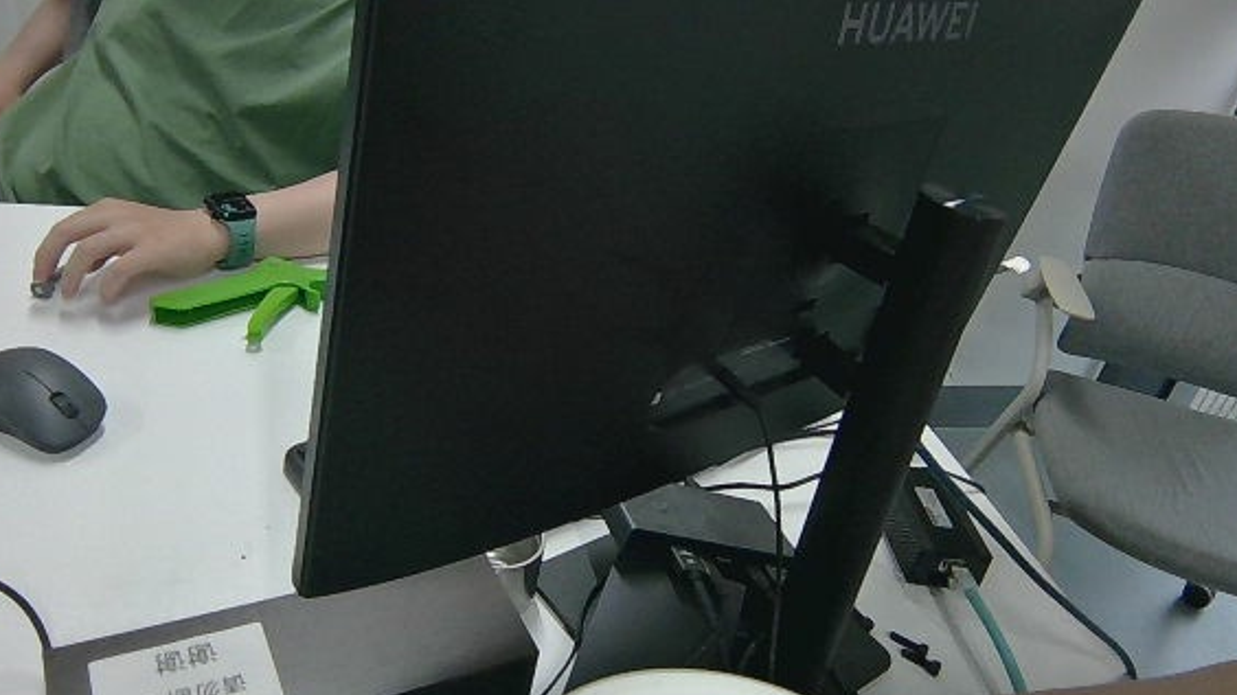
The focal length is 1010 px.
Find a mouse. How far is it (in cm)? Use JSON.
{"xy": [23, 391], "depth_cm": 68.6}
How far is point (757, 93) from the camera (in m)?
0.421
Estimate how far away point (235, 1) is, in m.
1.171
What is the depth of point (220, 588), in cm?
61.3
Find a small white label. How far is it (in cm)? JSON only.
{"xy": [205, 676], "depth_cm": 48.1}
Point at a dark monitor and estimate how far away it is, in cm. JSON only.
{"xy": [648, 93], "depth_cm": 38.5}
